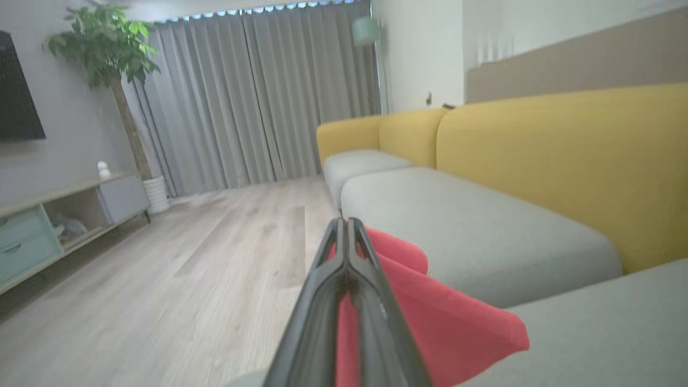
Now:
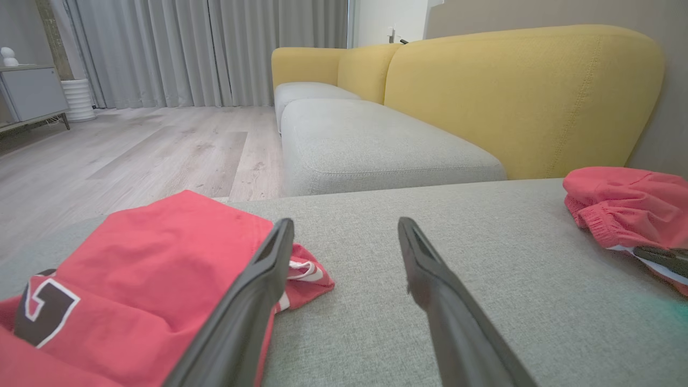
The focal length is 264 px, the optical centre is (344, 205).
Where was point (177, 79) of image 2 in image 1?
[235, 163]
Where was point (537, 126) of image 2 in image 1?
[641, 196]
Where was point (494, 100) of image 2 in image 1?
[578, 168]
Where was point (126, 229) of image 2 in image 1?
out of view
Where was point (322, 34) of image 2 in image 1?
[357, 102]
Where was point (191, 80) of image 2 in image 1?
[247, 162]
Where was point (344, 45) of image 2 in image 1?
[379, 109]
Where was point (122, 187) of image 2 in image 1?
[206, 283]
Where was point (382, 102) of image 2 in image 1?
[435, 166]
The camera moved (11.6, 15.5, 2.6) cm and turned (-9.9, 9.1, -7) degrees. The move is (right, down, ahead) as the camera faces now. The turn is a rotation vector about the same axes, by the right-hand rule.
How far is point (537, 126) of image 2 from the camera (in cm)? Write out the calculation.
In image 1: (641, 196)
Lens distortion: too large to triangulate
Estimated depth ≈ 67.2 cm
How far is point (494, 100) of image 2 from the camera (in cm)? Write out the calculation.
In image 1: (578, 168)
Lens distortion: too large to triangulate
Estimated depth ≈ 79.4 cm
